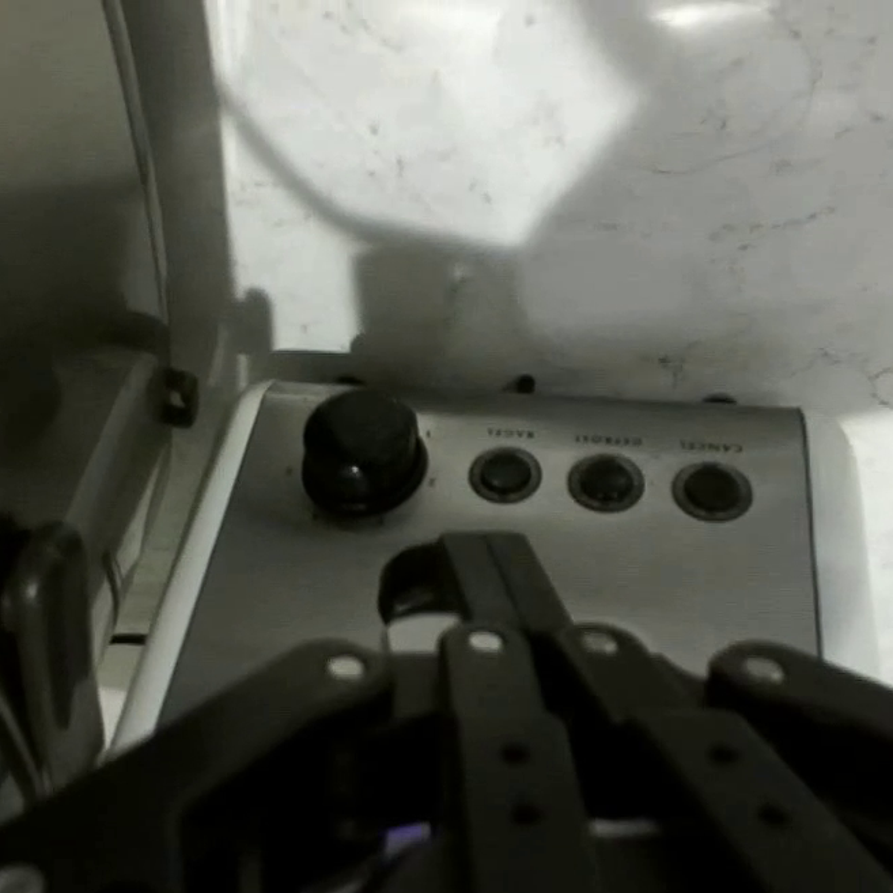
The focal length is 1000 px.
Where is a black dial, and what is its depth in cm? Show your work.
Pixel: (366, 460)
Edge pixels: (364, 389), (364, 515)
Span in pixels = 515 − 389 = 126 px
True span ≈ 3.0 cm
Depth = focal length × true span / span in pixels = 1000 × 3.0 / 126 = 23.8 cm
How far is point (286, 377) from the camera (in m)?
0.297
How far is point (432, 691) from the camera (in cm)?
12.3
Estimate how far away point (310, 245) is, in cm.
25.4
